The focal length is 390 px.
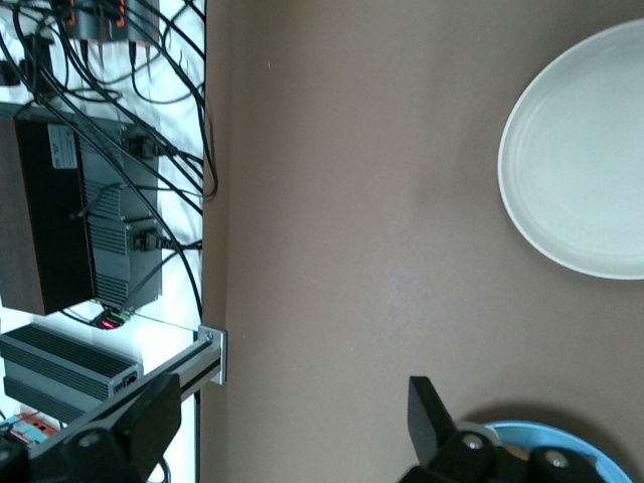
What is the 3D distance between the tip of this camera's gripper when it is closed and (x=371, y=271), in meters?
0.273

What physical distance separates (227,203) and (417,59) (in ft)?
0.877

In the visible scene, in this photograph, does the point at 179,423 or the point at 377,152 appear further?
the point at 377,152

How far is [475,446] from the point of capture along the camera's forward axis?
0.101 metres

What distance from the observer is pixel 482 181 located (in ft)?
1.210

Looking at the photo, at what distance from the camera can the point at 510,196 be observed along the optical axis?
342 millimetres

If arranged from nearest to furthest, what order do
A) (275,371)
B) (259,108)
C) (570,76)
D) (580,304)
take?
(570,76), (580,304), (259,108), (275,371)

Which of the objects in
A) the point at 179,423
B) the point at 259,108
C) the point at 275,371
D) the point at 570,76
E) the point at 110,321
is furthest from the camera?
the point at 110,321

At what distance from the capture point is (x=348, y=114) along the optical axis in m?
0.403

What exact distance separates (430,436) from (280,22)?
1.383ft

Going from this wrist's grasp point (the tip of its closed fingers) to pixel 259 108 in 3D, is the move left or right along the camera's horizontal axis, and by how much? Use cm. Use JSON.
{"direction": "left", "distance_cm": 6.3}

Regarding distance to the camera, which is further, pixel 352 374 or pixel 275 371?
pixel 275 371

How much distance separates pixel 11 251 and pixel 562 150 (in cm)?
61.3

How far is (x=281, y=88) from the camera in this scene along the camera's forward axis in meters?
0.425

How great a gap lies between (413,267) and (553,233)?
0.439ft

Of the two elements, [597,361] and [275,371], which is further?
[275,371]

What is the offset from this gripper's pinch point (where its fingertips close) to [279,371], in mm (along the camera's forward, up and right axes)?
(339, -107, -48)

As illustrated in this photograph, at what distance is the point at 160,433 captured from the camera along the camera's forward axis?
13.1cm

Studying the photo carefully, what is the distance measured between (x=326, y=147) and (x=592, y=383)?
1.154 feet

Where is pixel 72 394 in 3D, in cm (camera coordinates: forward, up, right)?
(59.3, -23.4, -38.7)

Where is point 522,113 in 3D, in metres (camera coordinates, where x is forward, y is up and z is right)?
(0.326, 0.110, 0.167)

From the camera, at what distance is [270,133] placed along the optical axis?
0.440 m

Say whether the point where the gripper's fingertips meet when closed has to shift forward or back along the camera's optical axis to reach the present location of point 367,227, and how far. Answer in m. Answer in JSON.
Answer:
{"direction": "forward", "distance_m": 0.257}

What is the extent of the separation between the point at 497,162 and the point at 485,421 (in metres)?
0.273

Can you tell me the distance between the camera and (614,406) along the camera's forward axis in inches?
14.40

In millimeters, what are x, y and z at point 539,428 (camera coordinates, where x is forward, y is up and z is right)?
(375, -180, 209)

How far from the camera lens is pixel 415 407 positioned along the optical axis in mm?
138
